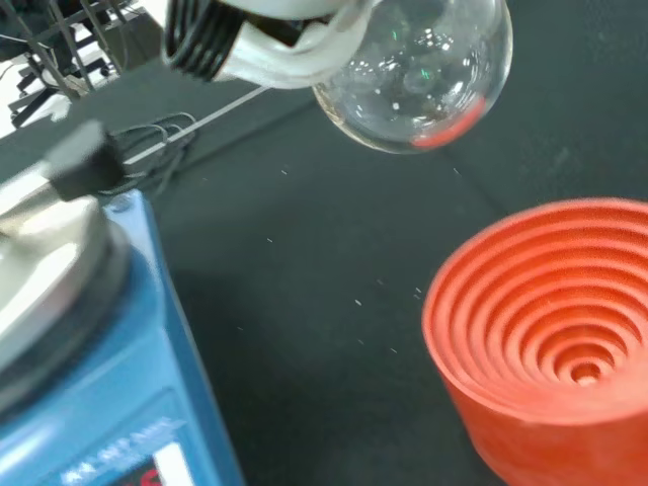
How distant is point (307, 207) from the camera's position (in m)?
0.403

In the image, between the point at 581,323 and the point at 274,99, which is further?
the point at 274,99

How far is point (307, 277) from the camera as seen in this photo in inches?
13.69

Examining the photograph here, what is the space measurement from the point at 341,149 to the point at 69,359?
9.74 inches

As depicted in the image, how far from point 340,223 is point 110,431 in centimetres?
19.2

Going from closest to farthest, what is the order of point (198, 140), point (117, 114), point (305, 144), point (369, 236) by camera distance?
point (369, 236) → point (305, 144) → point (198, 140) → point (117, 114)

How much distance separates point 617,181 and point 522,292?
11.8 cm

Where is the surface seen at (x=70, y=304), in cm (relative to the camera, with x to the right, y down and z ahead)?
(-10.6, 2.5, 25.9)

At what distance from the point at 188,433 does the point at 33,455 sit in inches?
2.54

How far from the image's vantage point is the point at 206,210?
44.7 centimetres

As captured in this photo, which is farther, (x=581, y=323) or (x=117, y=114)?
(x=117, y=114)

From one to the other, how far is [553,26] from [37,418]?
0.428 m

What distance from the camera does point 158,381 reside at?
23.5 centimetres

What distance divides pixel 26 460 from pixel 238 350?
116 mm

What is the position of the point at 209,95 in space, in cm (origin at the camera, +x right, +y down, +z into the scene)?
(-11.7, -14.8, 61.7)

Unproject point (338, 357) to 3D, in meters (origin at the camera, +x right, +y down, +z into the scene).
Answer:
(0.006, 0.054, 0.294)

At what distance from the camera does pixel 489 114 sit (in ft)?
1.340

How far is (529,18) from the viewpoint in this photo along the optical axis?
1.616ft

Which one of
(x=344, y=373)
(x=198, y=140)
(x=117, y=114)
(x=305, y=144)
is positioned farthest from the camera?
(x=117, y=114)

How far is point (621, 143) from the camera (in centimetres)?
33.9

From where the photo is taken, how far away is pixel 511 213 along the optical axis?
0.327 m

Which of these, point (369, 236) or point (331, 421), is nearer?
point (331, 421)

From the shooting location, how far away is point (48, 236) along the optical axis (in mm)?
277
